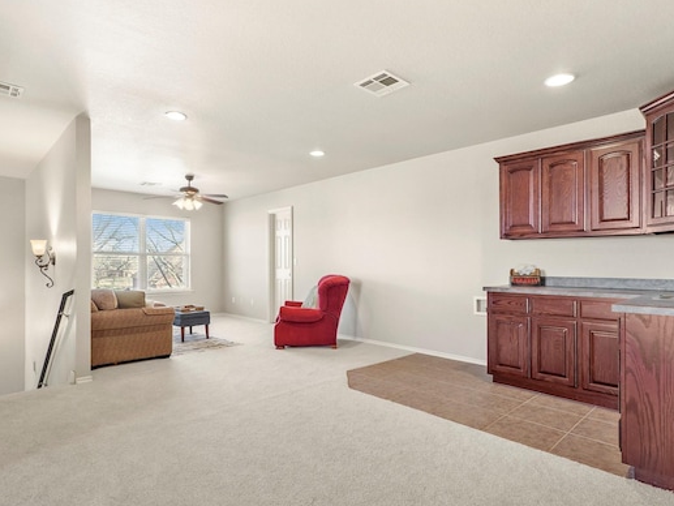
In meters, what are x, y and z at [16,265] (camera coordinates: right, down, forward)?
(-5.41, 0.21, 6.42)

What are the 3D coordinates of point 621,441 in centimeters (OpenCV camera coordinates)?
(163, 109, 230)

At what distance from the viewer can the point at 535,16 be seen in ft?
7.58

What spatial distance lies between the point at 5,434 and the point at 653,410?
4.05m

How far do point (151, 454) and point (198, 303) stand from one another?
21.6 ft

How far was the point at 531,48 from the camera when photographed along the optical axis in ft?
8.72

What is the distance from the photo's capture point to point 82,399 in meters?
3.31

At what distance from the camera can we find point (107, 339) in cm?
430

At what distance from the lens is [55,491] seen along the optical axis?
1.95 metres

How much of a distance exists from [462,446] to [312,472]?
1018mm

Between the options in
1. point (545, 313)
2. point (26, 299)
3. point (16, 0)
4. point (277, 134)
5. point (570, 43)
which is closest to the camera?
point (16, 0)

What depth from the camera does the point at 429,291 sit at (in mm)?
5165

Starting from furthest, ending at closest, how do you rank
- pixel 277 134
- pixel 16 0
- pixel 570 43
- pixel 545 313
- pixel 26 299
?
pixel 26 299 > pixel 277 134 > pixel 545 313 > pixel 570 43 > pixel 16 0

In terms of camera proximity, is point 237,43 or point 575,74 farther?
point 575,74

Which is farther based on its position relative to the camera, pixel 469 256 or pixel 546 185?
pixel 469 256

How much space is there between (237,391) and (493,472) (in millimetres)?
2237

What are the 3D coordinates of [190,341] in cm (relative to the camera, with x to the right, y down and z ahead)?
(-224, 135, 591)

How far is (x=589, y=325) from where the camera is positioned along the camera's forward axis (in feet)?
11.1

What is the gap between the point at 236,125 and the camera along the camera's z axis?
13.3 ft

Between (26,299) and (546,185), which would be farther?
(26,299)

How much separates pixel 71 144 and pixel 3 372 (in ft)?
15.5

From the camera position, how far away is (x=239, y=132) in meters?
4.26

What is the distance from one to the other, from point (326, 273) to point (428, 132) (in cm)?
310
